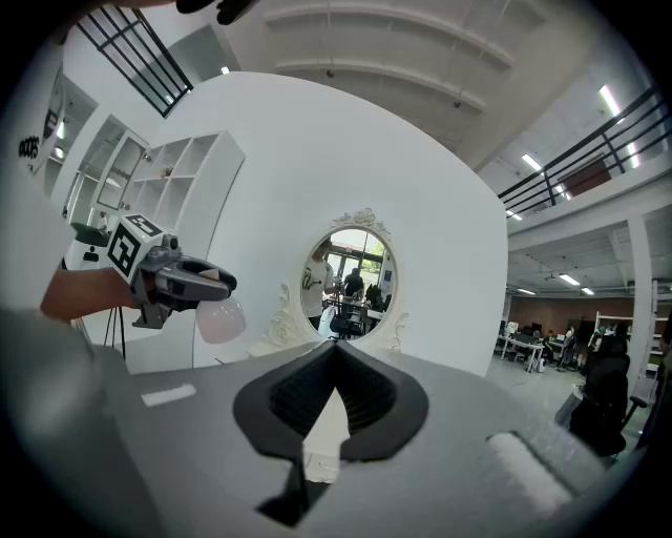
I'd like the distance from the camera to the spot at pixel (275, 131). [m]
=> 0.851 meters.
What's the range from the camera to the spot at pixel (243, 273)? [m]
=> 0.767 meters.
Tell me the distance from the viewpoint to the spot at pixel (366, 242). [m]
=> 0.780 meters.
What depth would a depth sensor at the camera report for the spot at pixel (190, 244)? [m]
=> 0.678 meters.
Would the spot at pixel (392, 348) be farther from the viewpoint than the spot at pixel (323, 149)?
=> No.
